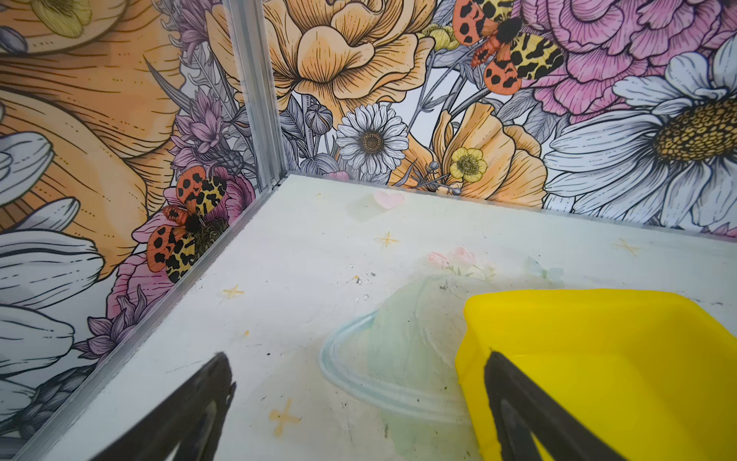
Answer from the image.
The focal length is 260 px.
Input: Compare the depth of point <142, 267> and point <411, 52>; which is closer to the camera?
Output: Point <142, 267> is the nearer one.
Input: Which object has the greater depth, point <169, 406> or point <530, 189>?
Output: Point <530, 189>, by depth.
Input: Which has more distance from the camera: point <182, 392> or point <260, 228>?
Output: It would be point <260, 228>.
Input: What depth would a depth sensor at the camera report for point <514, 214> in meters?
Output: It's about 0.404 m away.
